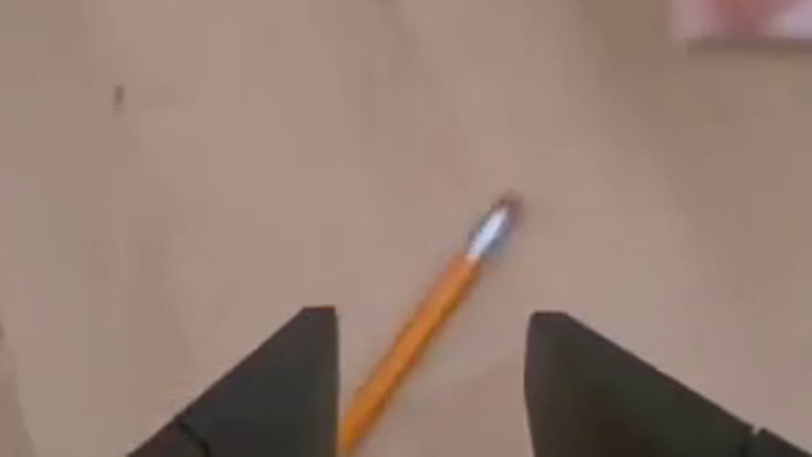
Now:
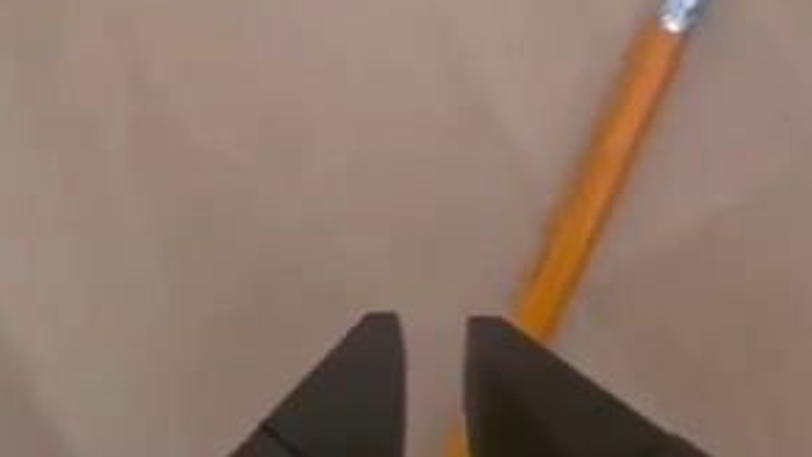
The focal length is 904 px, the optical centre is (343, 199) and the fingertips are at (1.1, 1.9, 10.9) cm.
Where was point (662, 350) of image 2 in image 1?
[435, 453]
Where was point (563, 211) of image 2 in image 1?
[391, 353]
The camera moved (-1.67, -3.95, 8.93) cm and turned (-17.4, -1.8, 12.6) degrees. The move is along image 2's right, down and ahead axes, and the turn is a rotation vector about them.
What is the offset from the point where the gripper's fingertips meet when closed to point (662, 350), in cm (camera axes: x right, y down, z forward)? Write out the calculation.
In image 1: (435, 453)
Lens distortion: small
With the camera's turn undone = (435, 453) rotated by (17.4, 1.8, -12.6) degrees = (482, 146)
Parallax in y = 146 - 350 = -204 px
Pixels from centre = 146 - 199 = -53 px
Depth = (focal length × move down - pixels from centre × move ahead) / parallax = (904 × (-3.95) - (-53) × 8.93) / (-204) = (-3570.8 - (-473.29)) / (-204) = -3097.51 / (-204) = 15.2 cm
Right of the camera = (x - centre x) × depth / focal length = (662 - 343) × 15.2 / 904 = 5.4 cm
Down from the camera = (y - centre y) × depth / focal length = (350 - 199) × 15.2 / 904 = 2.5 cm
Offset = (right, down, depth) - fingertips = (5.4, 2.5, 15.2) - (1.1, 1.9, 10.9) = (4.3, 0.6, 4.3) cm
Would closing now pinch that exact spot? no
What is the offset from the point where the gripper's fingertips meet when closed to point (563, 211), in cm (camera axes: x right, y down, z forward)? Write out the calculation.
In image 1: (391, 353)
Lens distortion: small
With the camera's turn undone = (391, 353) rotated by (17.4, 1.8, -12.6) degrees = (421, 61)
Parallax in y = 61 - 211 = -150 px
Pixels from centre = 61 - 199 = -138 px
Depth = (focal length × move down - pixels from centre × move ahead) / parallax = (904 × (-3.95) - (-138) × 8.93) / (-150) = (-3570.8 - (-1232.34)) / (-150) = -2338.46 / (-150) = 15.6 cm
Right of the camera = (x - centre x) × depth / focal length = (563 - 343) × 15.6 / 904 = 3.8 cm
Down from the camera = (y - centre y) × depth / focal length = (211 - 199) × 15.6 / 904 = 0.2 cm
Offset = (right, down, depth) - fingertips = (3.8, 0.2, 15.6) - (1.1, 1.9, 10.9) = (2.7, -1.7, 4.7) cm
Would closing now pinch that exact spot? no
